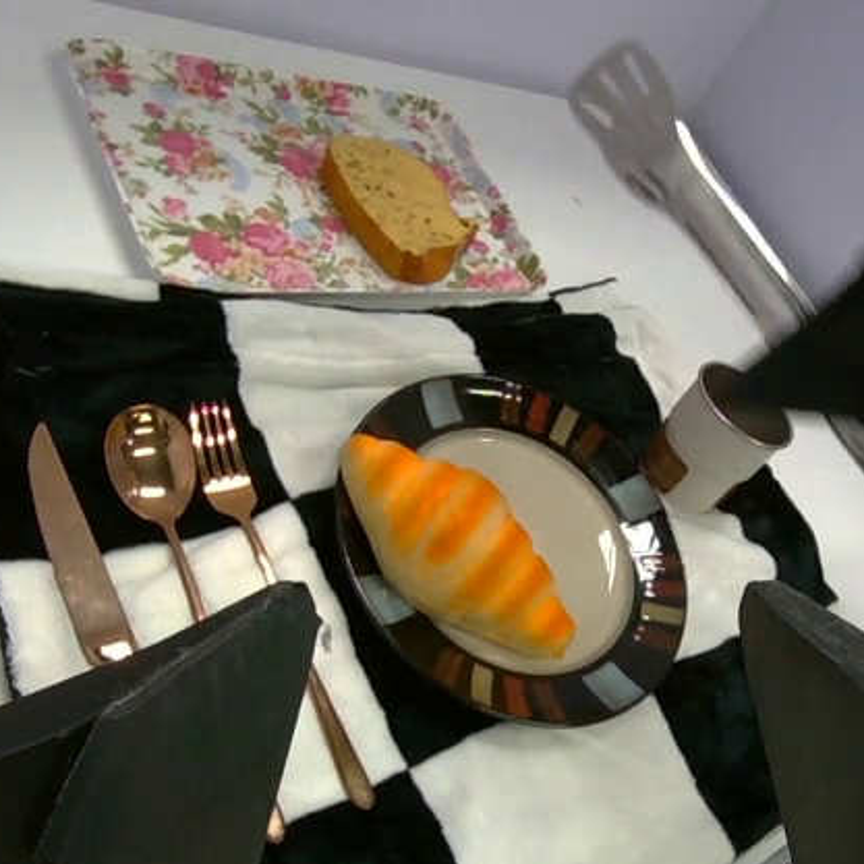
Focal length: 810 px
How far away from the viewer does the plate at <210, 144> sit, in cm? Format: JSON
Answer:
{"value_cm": 52.9}
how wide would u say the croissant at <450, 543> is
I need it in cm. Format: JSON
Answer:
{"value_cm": 6.8}
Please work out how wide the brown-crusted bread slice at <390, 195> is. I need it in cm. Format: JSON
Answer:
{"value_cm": 12.0}
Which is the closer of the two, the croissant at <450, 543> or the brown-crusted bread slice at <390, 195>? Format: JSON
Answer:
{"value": "croissant"}
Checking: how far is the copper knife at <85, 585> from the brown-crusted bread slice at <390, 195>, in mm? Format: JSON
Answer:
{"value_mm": 348}
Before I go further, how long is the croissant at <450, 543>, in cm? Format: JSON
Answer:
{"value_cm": 13.1}
